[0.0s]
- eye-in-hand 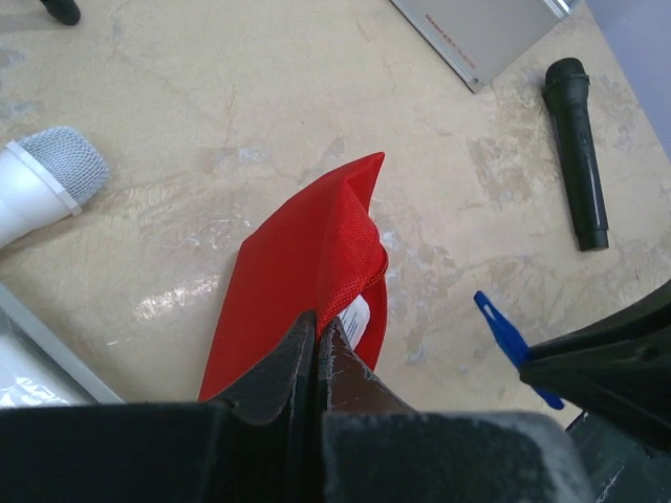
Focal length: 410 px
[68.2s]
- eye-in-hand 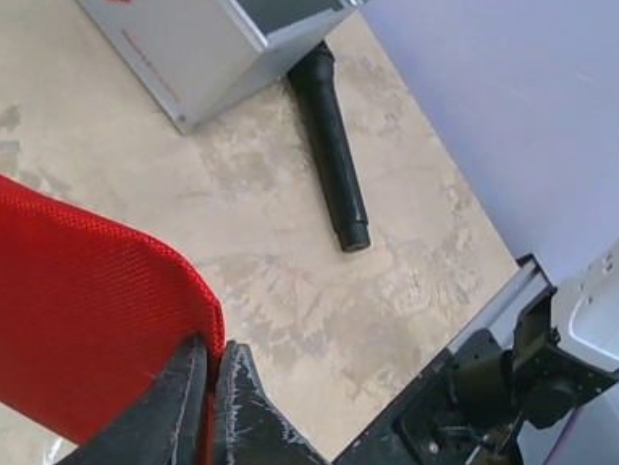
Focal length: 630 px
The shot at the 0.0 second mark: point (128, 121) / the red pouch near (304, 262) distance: 21.1 cm.
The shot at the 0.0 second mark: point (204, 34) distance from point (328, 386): 34.1 cm.
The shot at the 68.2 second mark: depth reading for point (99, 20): 50.7 cm.
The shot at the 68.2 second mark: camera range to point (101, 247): 14.2 cm.
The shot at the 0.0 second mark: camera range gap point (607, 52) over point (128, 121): 32.4 cm.
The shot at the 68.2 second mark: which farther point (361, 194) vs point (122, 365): Point (361, 194).
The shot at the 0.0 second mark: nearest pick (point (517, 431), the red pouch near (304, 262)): Point (517, 431).
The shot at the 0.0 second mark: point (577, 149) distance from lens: 46.7 cm.
